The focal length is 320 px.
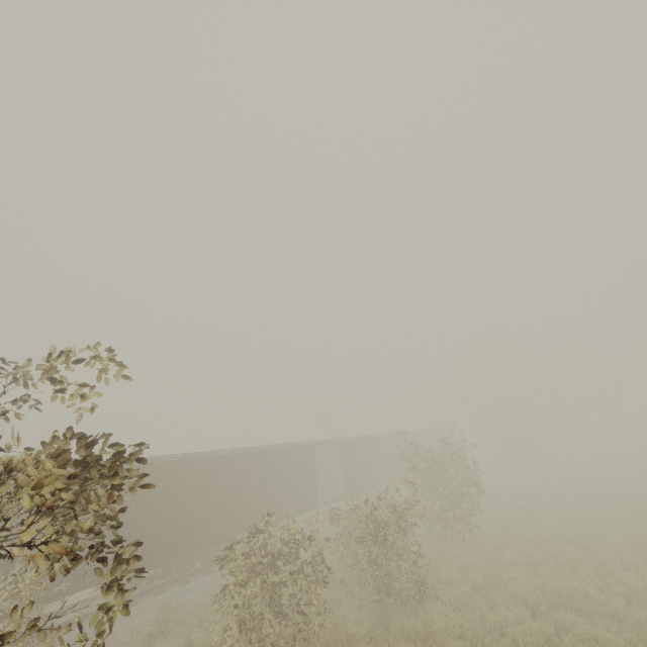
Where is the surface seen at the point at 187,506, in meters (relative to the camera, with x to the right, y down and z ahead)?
(-5.82, 7.85, 13.84)

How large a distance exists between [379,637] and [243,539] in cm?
467

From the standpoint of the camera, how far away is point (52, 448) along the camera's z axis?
10.3ft

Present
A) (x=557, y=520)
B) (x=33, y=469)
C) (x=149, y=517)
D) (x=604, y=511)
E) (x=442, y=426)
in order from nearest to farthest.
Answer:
(x=33, y=469), (x=149, y=517), (x=557, y=520), (x=604, y=511), (x=442, y=426)

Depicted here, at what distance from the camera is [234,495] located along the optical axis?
15656 mm

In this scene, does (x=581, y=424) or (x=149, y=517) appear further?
(x=581, y=424)

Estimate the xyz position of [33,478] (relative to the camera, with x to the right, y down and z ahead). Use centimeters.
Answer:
(-223, 119, 249)

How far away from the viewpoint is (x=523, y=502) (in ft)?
70.3

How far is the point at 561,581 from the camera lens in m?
10.5

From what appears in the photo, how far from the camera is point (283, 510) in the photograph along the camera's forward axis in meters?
17.7

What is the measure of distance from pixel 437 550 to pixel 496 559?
267cm

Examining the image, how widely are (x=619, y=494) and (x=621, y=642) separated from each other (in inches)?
740

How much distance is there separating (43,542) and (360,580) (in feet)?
41.9

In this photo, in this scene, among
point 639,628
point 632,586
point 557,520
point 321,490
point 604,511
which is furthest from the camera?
point 321,490

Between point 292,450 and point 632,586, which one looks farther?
point 292,450

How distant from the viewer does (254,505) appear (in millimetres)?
16359

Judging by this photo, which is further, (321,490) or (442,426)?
(442,426)

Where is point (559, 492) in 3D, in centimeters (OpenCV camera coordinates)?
(1722, 1235, 2359)

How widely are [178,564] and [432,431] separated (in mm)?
29395

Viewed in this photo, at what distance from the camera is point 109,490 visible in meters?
2.97
